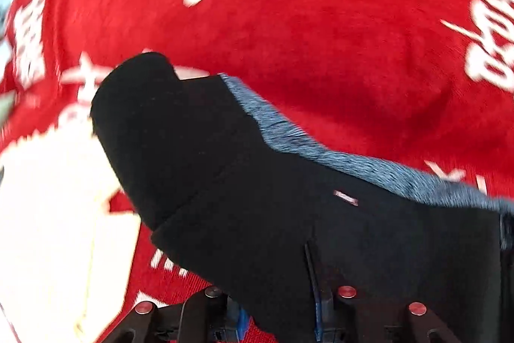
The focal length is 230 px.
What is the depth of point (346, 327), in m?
0.064
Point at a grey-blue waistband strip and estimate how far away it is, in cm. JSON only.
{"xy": [354, 160], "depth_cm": 20.4}
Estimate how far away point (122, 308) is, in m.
0.124
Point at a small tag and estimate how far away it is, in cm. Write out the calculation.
Position in the image: (346, 197)
Endpoints: (333, 191), (358, 204)
Apparent size = sqrt((358 - 333)^2 + (204 - 191)^2) = 28 px
Actual size ≈ 2.4 cm
Distance = focal length * actual size / apparent size = 230 * 2.4 / 28 = 19.7 cm
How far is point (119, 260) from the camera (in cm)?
14.3
